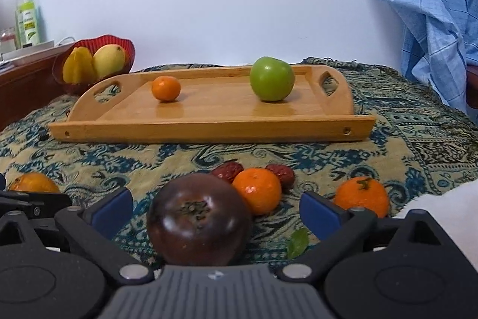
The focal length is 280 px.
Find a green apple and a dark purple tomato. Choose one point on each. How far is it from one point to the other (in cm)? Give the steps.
Green apple: at (271, 75), depth ≈ 34.0 cm
Dark purple tomato: at (200, 222), depth ≈ 14.6 cm
Difference across the image ≈ 13.7 cm
Depth difference = 34.0 - 14.6 = 19.4 cm
Distance = sqrt(difference across the image^2 + depth difference^2) = sqrt(13.7^2 + 19.4^2) = 23.7 cm
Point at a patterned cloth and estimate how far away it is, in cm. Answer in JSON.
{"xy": [423, 146], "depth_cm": 23.8}
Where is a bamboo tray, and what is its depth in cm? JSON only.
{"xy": [216, 106], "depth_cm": 36.6}
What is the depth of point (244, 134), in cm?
27.5
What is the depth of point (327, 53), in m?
0.74
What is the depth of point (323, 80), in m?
0.40
